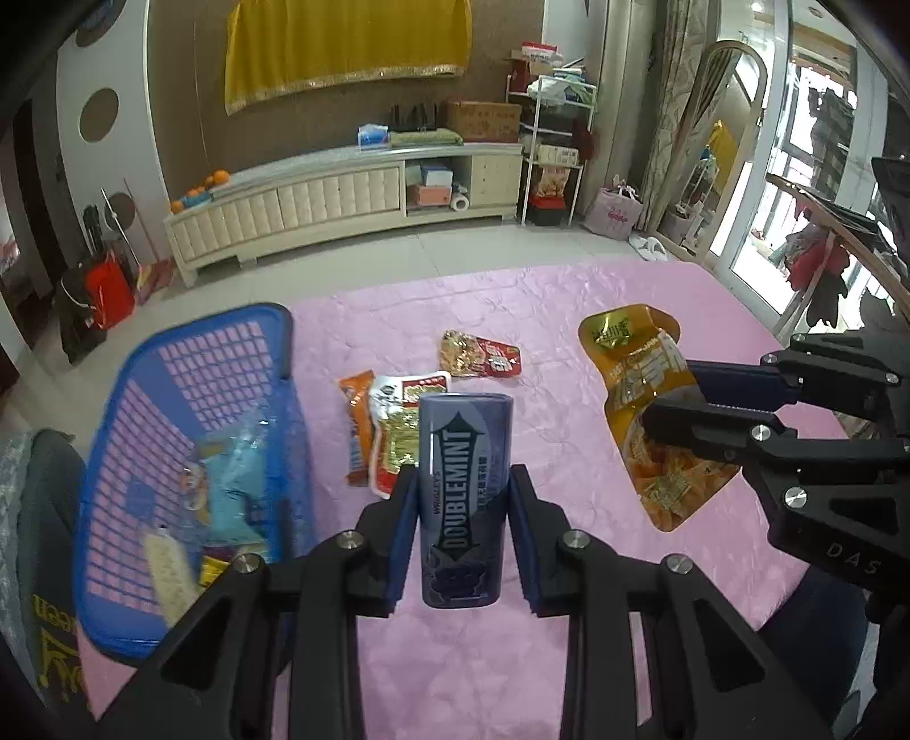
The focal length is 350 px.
If someone wrongly assumed the purple Doublemint gum bottle at (464, 490) and the red-white pouch at (398, 433) were equally far from the camera, would they overestimate or underestimate how big the red-white pouch at (398, 433) is compared with the purple Doublemint gum bottle at (464, 490)?
=> underestimate
Which way should I slide the crop box to centre the blue basket at (188, 433), right or left?
=> left
Taking image rows numbered from the top, is the row of the purple Doublemint gum bottle at (464, 490) minus the row of the small red pouch at (481, 356) negative or positive?
=> positive
If you ran a tape measure from the lens to each object, which of the purple Doublemint gum bottle at (464, 490) or the red-white pouch at (398, 433) would give the smaller reading?
=> the purple Doublemint gum bottle
